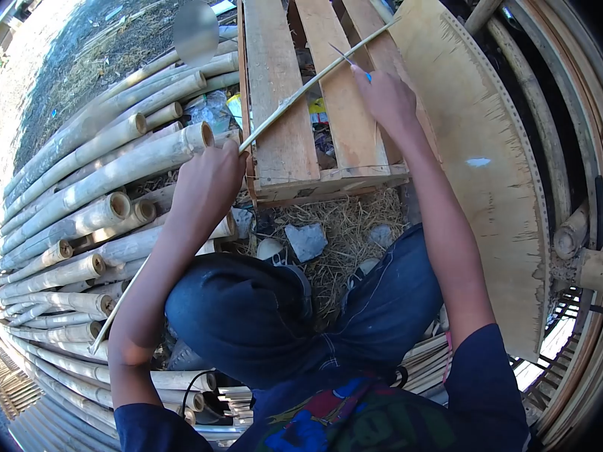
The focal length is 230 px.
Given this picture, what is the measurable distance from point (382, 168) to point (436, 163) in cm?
9.1

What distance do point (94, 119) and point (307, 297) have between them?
1.058m

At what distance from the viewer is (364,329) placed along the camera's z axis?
0.421 m

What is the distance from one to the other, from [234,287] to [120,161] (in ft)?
1.596

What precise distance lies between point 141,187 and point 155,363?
0.731m

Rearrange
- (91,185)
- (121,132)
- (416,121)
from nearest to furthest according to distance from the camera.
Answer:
(416,121) < (91,185) < (121,132)

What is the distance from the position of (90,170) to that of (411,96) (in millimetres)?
1123

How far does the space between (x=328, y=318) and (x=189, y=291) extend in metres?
0.591

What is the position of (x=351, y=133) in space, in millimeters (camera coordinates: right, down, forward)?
(83, -149, 346)

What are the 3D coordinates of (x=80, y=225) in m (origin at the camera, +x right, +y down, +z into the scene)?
(-0.665, 0.003, 0.456)

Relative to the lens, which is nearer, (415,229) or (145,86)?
(415,229)

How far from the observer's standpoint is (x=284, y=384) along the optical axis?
0.350 metres

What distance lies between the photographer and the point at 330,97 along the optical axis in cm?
34.4

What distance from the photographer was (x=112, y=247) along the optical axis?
0.501 metres

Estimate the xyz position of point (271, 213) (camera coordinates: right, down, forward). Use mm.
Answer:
(-97, -42, 743)

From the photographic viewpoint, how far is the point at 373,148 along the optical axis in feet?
1.139

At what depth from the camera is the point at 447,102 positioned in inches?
20.97

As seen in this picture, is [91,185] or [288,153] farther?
[91,185]

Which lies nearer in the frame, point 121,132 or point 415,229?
point 415,229

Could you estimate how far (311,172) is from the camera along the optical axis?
1.075 feet

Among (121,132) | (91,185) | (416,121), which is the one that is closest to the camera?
(416,121)

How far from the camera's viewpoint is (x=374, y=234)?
0.697 m

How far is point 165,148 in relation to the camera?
43.5 centimetres
